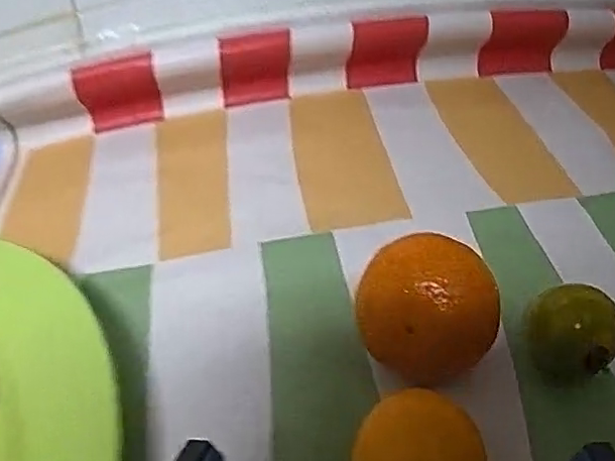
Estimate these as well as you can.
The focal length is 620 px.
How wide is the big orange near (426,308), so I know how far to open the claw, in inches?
around 1.6 inches
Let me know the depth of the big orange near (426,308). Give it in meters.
around 0.160 meters
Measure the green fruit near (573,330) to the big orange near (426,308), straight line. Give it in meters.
around 0.042 meters
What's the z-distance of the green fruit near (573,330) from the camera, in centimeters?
around 16.7 centimeters
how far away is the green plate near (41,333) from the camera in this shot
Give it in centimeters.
around 17.1 centimeters
